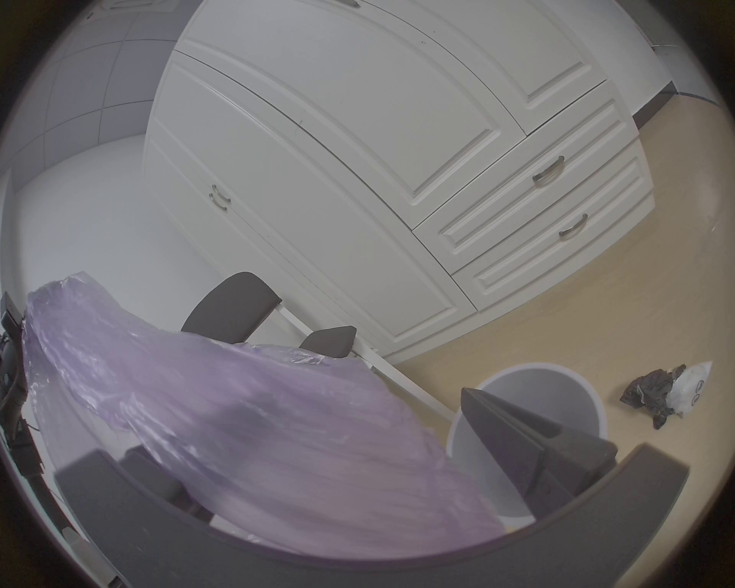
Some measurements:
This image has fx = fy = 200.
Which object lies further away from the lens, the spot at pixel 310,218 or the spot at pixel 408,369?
The spot at pixel 408,369

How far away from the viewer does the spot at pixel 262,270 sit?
Approx. 77.7 centimeters

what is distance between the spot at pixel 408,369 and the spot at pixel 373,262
Approx. 50.6 centimeters

